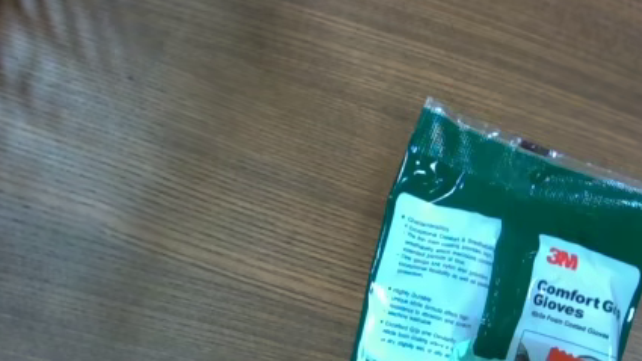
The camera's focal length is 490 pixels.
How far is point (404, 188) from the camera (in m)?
0.231
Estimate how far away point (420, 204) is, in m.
0.230
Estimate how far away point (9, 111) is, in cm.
21.6
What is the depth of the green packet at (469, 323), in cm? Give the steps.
Real size: about 12.7 cm
Edge pixels: (365, 298), (620, 359)
Size in pixels = sqrt((620 - 365)^2 + (359 - 298)^2) = 262 px
Depth = focal length * real size / size in pixels = 490 * 12.7 / 262 = 23.8 cm
